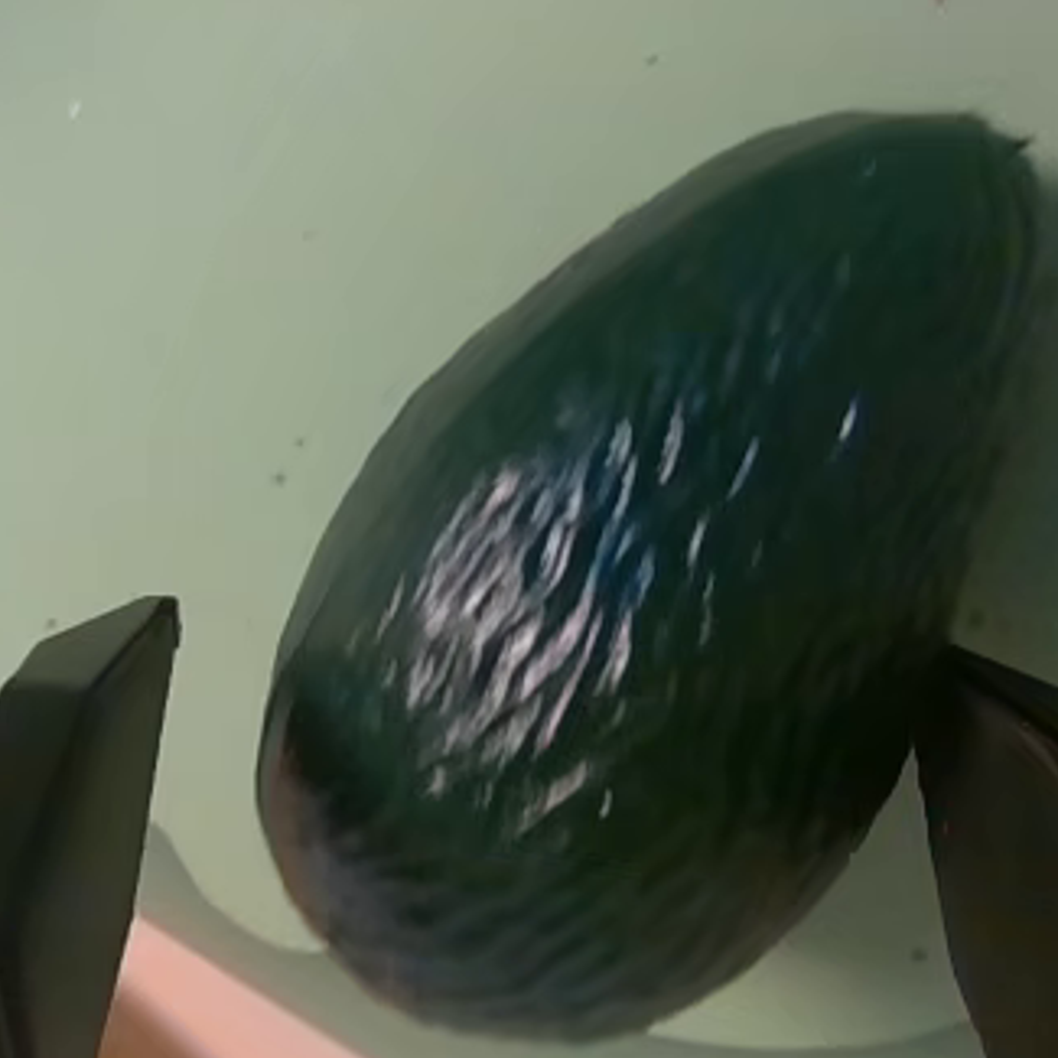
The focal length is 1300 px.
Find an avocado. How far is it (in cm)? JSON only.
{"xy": [623, 607], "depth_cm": 8.8}
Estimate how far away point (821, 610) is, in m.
0.10
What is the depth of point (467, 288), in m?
0.14
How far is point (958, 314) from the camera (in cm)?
9.3
